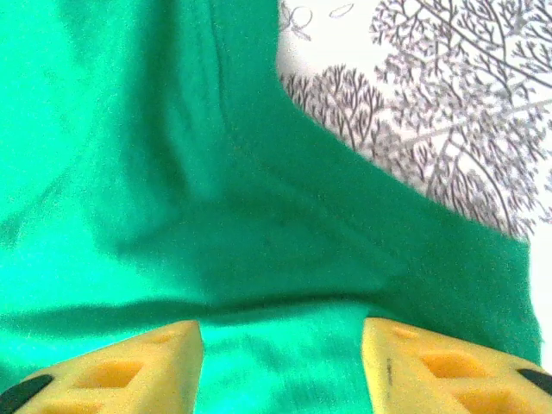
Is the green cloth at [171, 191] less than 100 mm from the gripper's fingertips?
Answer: yes
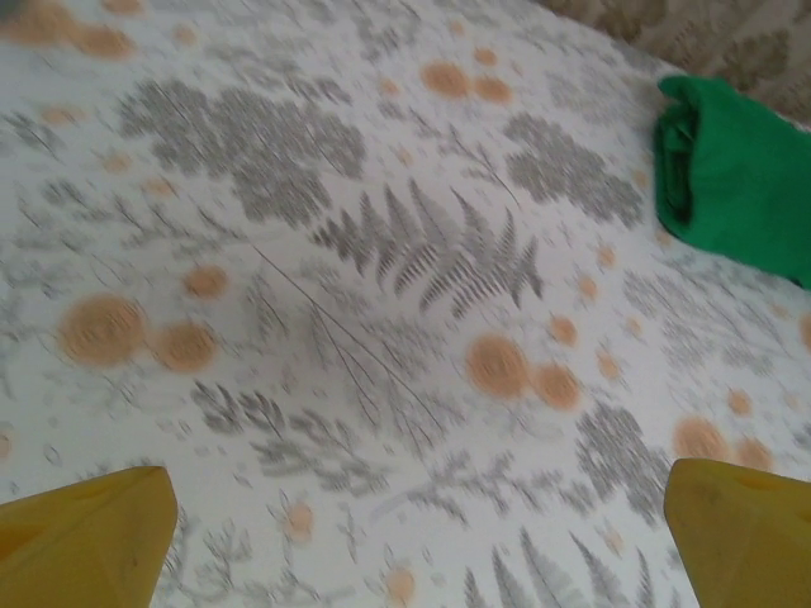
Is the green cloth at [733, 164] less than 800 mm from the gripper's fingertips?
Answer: yes
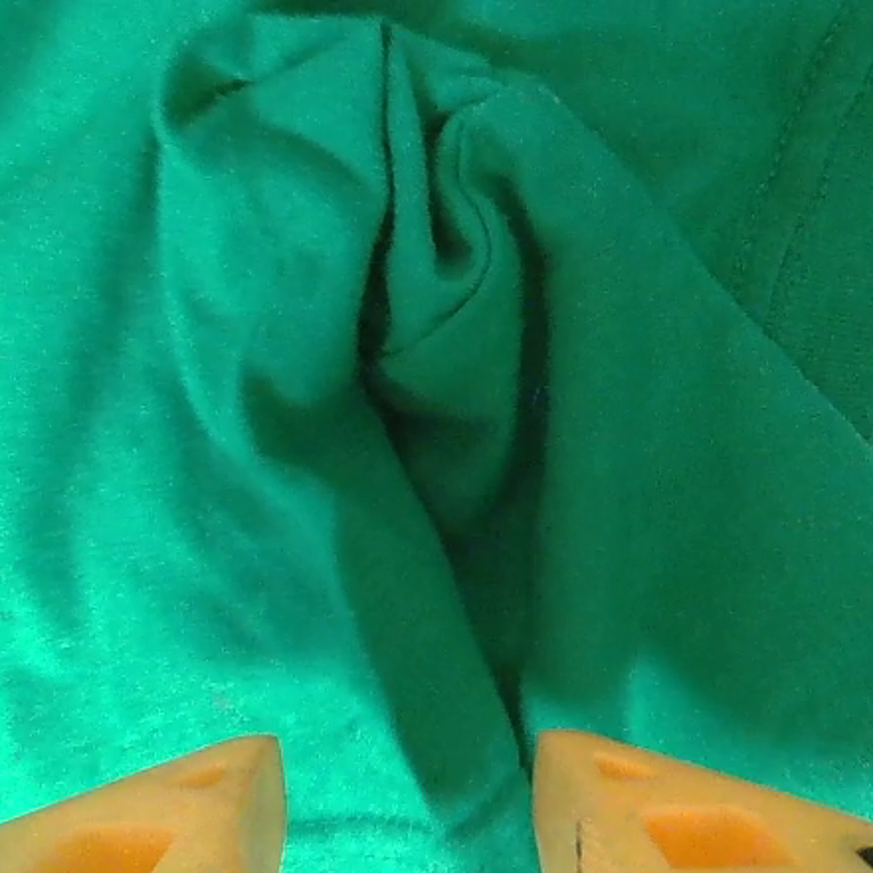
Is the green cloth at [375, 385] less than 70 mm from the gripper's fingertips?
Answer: yes
